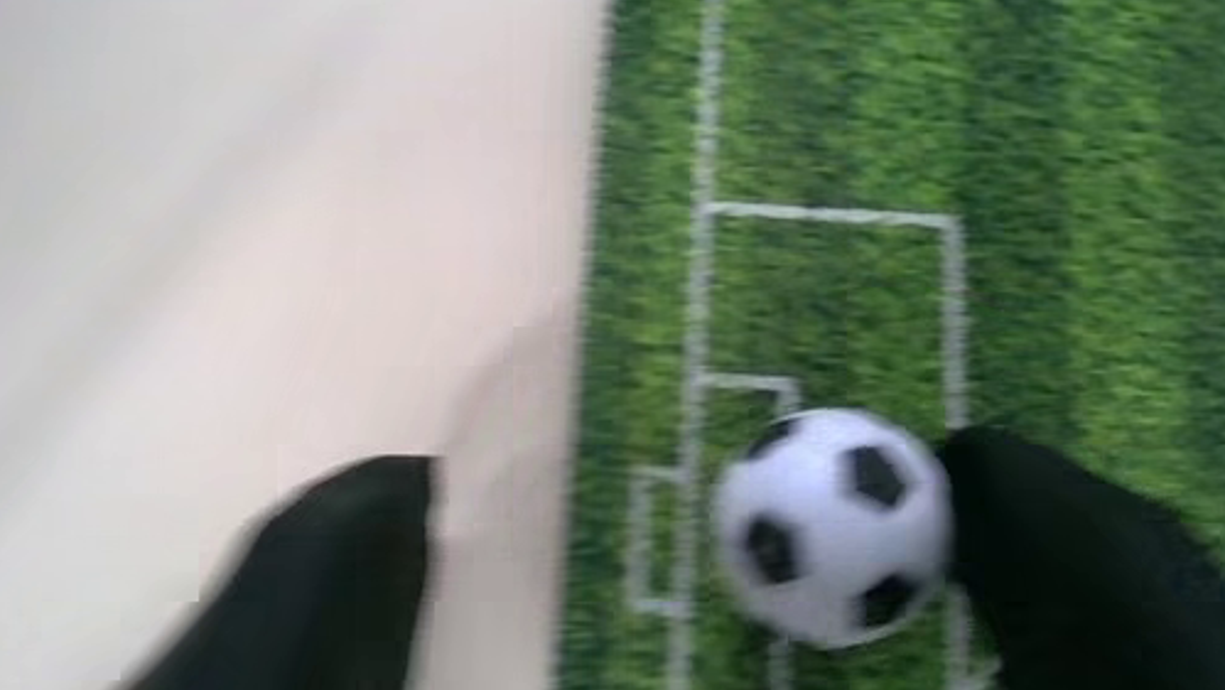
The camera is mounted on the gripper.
What would you say the width of the soccer ball is? Roughly is fine. Use a full sentence.
=> The true width of the soccer ball is 0.02 m.
Work out how far the soccer ball is from the camera's viewpoint. Roughly is fine. Use a full sentence.
=> Measured from the camera, the soccer ball is 0.08 m away.
